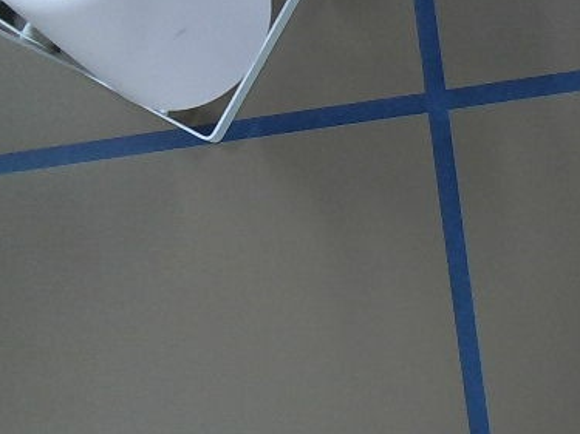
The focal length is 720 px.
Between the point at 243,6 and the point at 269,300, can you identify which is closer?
the point at 243,6

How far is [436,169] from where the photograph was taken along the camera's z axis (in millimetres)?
350

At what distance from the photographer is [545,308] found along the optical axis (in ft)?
1.12

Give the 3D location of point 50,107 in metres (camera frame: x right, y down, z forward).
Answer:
(-0.120, -0.055, 0.380)

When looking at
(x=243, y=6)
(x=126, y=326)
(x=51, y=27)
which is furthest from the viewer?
(x=126, y=326)

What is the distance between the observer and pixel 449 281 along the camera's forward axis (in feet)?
1.14

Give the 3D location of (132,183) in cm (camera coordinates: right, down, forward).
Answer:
(-7.8, -1.7, 37.3)

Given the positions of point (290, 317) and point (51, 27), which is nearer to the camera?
point (51, 27)

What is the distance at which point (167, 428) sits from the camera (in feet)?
1.21

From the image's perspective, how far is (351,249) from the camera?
0.36 m

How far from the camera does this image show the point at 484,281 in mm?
346

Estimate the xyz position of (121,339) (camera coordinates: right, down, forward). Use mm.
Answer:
(-84, 62, 374)

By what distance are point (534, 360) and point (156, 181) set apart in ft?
0.68

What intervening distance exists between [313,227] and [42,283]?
0.14m

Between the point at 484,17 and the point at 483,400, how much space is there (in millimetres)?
189

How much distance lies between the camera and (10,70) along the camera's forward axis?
0.38 metres

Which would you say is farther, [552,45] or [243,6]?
[552,45]

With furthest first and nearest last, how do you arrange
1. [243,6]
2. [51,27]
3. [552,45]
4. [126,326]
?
[126,326] → [552,45] → [243,6] → [51,27]

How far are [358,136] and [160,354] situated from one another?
0.15 meters

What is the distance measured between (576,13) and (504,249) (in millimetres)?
120

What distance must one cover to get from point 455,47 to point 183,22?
6.40 inches

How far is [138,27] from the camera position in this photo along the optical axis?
0.23 m

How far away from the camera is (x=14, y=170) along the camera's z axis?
1.259 ft
